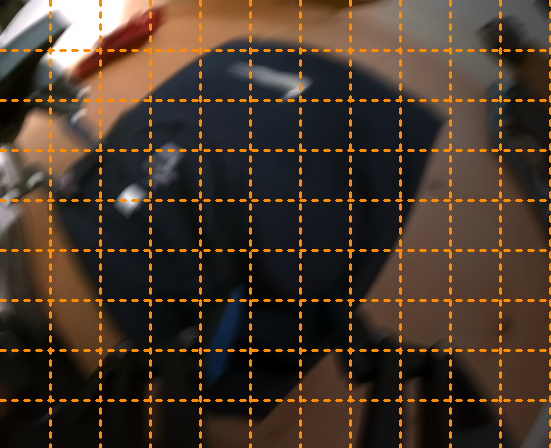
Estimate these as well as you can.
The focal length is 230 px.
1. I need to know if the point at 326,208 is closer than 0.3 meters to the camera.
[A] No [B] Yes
[B] Yes
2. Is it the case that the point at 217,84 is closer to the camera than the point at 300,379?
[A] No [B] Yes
[A] No
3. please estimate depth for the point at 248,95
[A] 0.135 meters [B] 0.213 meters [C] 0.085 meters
[B] 0.213 meters
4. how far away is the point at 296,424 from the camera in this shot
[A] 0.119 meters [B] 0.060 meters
[A] 0.119 meters
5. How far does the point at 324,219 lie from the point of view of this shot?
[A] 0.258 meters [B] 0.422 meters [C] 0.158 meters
[C] 0.158 meters
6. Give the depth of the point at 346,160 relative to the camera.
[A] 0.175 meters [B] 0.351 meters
[A] 0.175 meters
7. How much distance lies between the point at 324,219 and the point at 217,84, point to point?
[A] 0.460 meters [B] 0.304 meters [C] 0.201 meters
[C] 0.201 meters
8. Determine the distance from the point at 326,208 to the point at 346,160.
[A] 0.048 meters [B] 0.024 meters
[A] 0.048 meters
